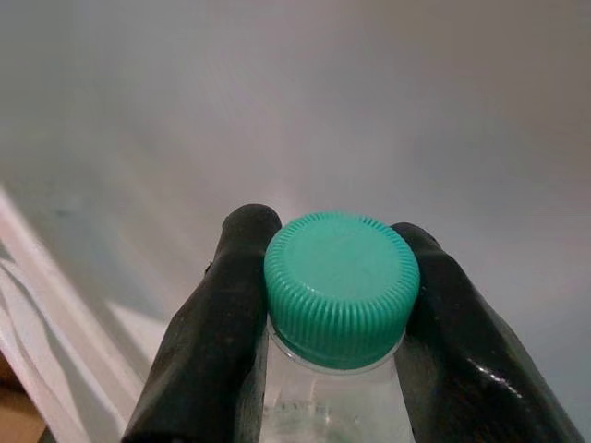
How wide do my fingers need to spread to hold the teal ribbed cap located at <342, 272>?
0.028 m

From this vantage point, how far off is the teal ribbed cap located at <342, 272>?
0.068 m

